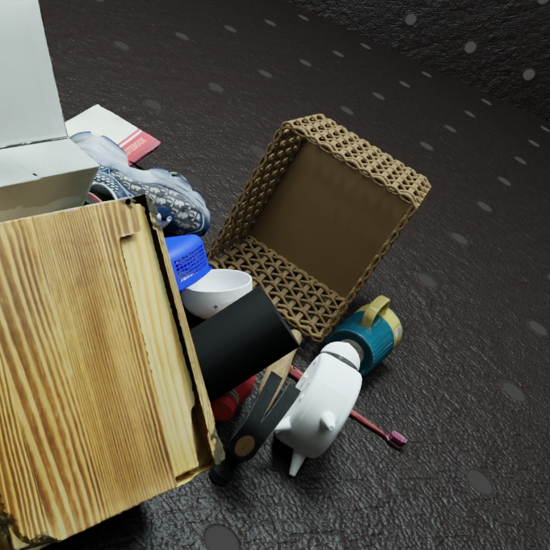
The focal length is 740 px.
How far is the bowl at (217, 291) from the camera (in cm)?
107.5
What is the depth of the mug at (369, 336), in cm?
111.9
